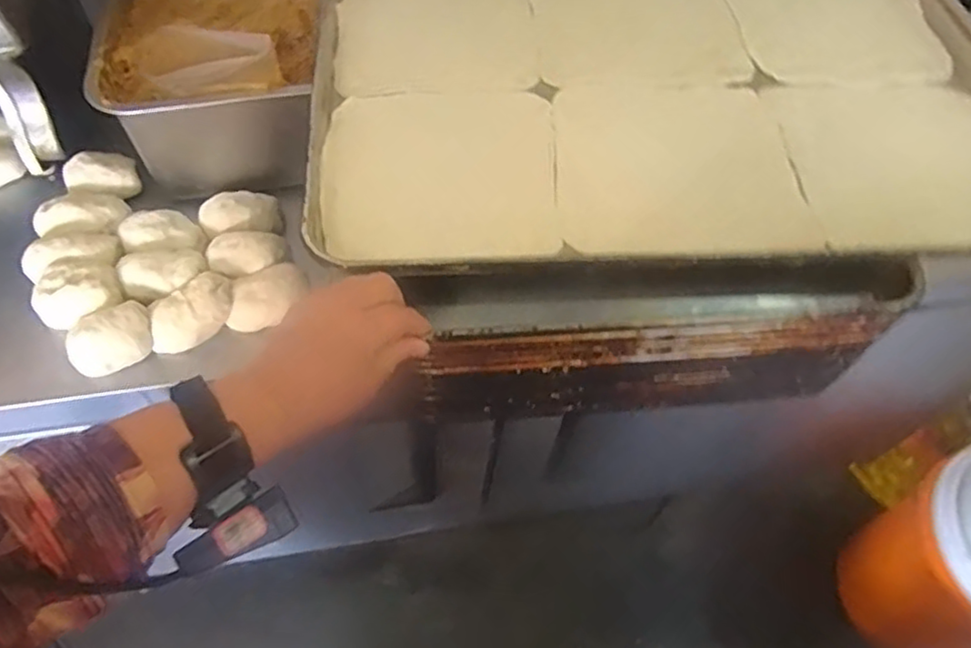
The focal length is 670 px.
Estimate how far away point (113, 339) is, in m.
0.602
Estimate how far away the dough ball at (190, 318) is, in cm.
63.6
